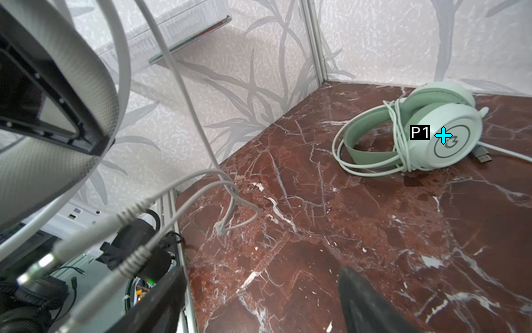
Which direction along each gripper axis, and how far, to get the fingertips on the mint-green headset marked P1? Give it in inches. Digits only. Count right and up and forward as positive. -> 11.1, 0.0, 8.1
